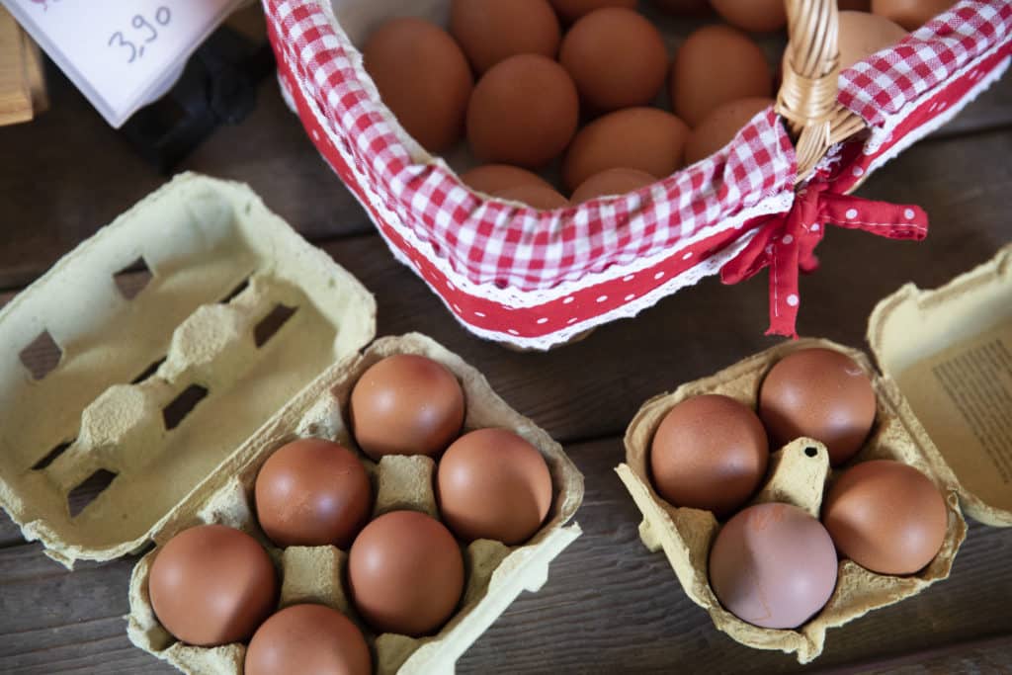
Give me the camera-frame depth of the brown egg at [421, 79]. I'd estimate 57.6 cm.
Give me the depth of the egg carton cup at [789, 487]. I'd estimate 50.0 cm.
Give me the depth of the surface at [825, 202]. I'd estimate 51.3 cm.
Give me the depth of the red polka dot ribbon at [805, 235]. I'd estimate 51.6 cm.
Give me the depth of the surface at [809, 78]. I'd estimate 44.6 cm.
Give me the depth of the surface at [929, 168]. I'd estimate 63.1 cm.
